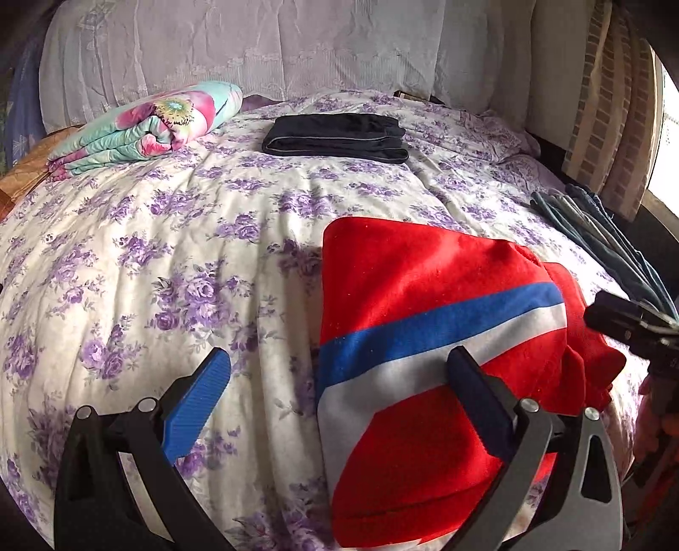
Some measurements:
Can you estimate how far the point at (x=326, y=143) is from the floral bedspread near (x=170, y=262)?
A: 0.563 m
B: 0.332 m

B

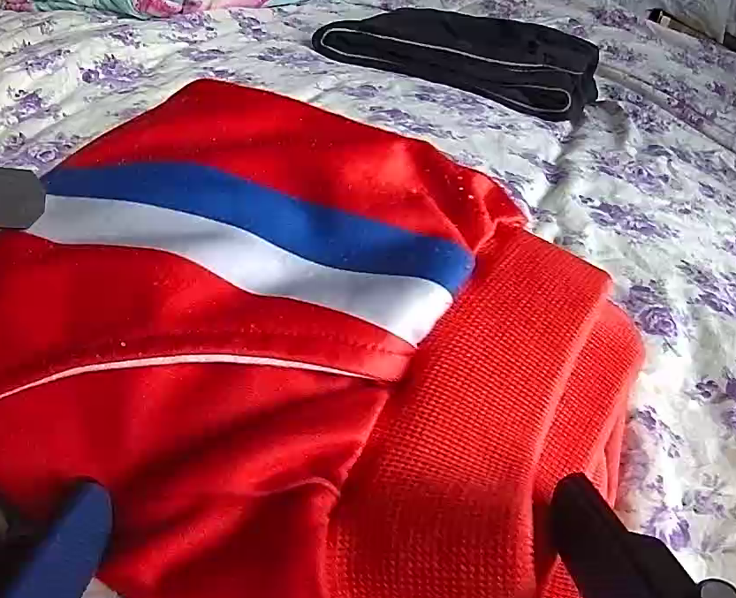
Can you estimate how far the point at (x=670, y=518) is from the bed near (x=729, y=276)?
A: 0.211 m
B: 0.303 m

A

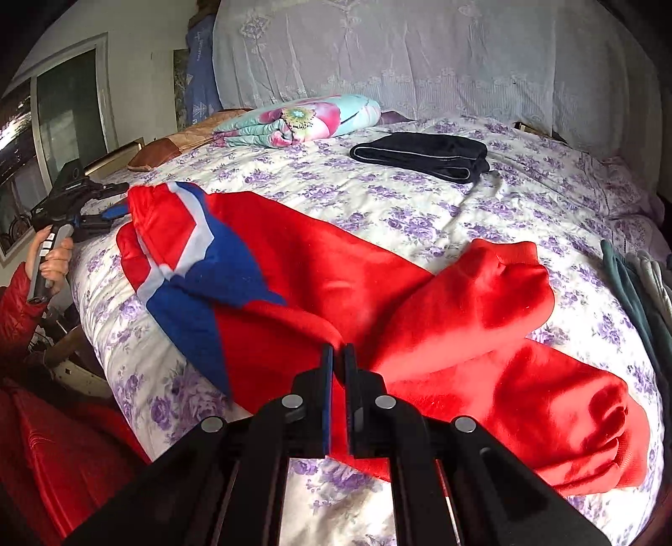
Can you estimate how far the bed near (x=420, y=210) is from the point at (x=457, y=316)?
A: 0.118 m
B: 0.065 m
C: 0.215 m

C

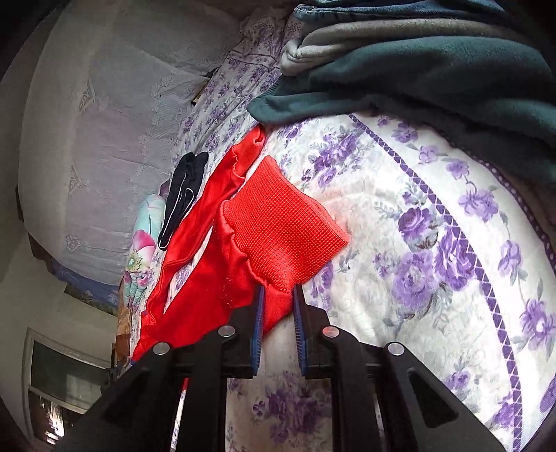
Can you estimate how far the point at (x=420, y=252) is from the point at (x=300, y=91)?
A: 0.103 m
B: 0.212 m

B

